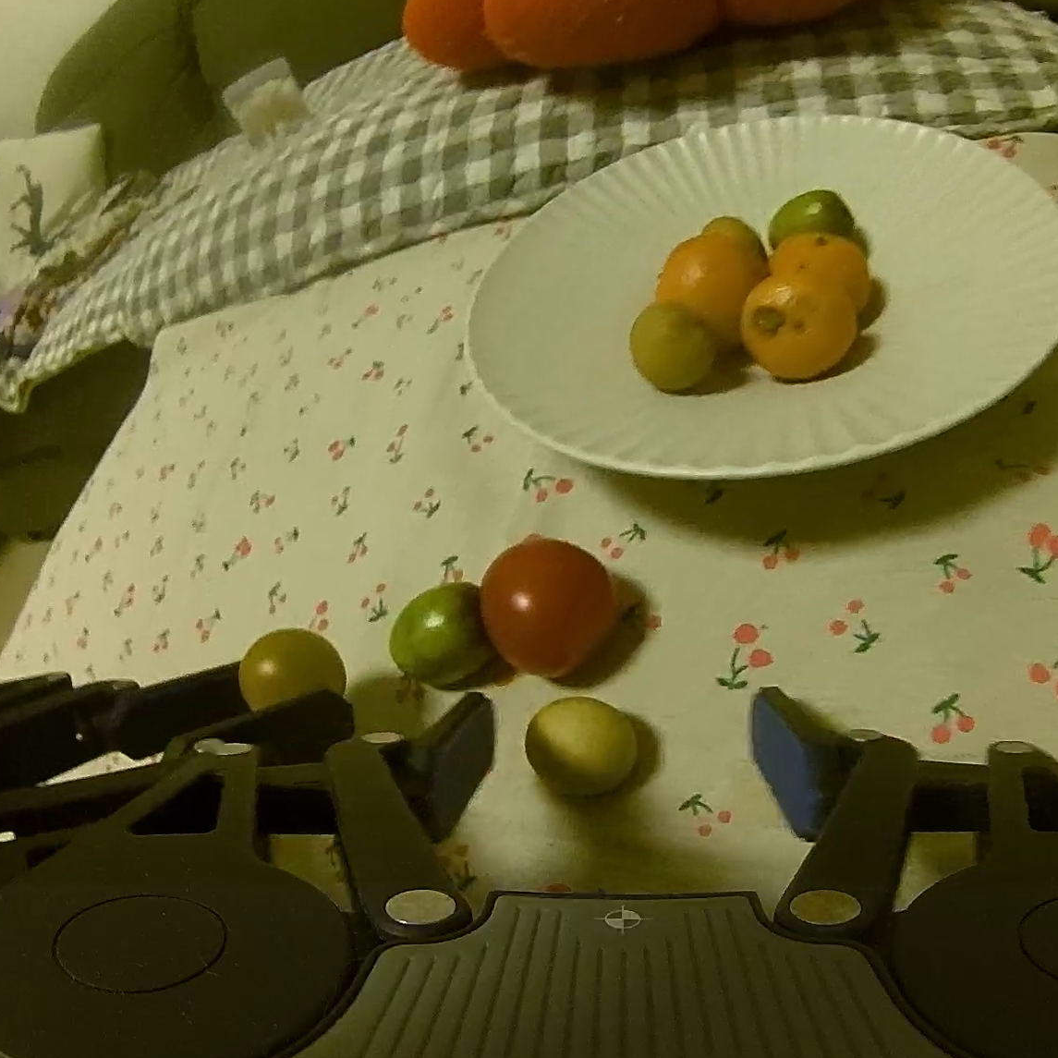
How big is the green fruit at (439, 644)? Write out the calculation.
True span ≈ 2.7 cm
Edge pixels: (427, 590), (449, 686)
Apparent span = √((449 - 427)² + (686 - 590)²) = 98 px
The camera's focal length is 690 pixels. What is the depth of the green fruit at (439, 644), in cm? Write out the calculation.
Distance = focal length × true span / apparent span = 690 × 2.7 / 98 = 19.0 cm
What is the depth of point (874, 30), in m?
0.285
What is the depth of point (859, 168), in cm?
24.2
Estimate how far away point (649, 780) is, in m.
0.162
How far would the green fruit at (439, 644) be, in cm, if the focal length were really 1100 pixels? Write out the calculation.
Distance = focal length × true span / apparent span = 1100 × 2.7 / 98 = 30.3 cm
